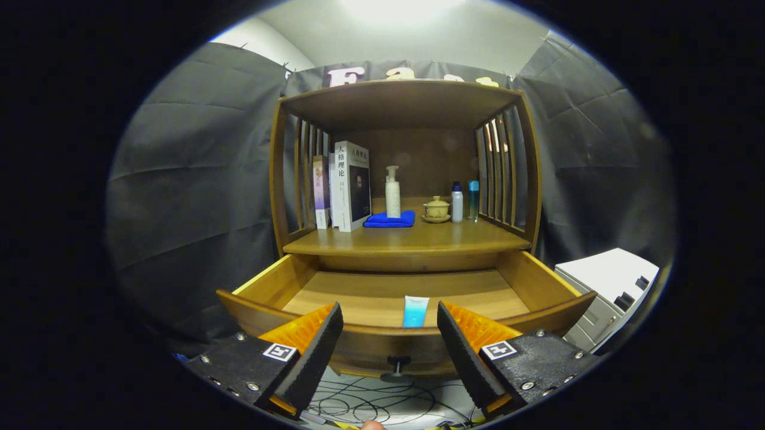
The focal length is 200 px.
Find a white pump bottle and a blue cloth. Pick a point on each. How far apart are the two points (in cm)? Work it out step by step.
White pump bottle: at (391, 186), depth ≈ 56.7 cm
Blue cloth: at (378, 220), depth ≈ 55.1 cm
Offset across the image ≈ 12.1 cm
Depth offset = 56.7 − 55.1 = 1.6 cm
Straight-line distance = √(offset across the image² + depth offset²) = √(12.1² + 1.6²) = 12.2 cm
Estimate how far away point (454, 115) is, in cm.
45.3
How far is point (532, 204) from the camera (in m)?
0.314
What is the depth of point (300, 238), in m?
0.438
